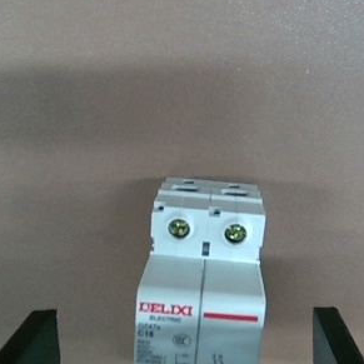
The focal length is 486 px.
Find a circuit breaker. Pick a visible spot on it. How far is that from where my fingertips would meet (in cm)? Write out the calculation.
Where the fingertips would meet: pixel (185, 321), depth ≈ 16.4 cm
Circuit breaker: pixel (201, 318), depth ≈ 13.8 cm
Forward = object depth - fingertip depth = 13.8 - 16.4 = -2.6 cm
Right of the fingertips ≈ 0.7 cm
Down from the fingertips ≈ -1.1 cm
Distance = √(forward² + right² + down²) = √((-2.6)² + 0.7² + (-1.1)²) = 2.9 cm
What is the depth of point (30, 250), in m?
0.203
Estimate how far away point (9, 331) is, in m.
0.212
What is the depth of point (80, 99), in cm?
19.0
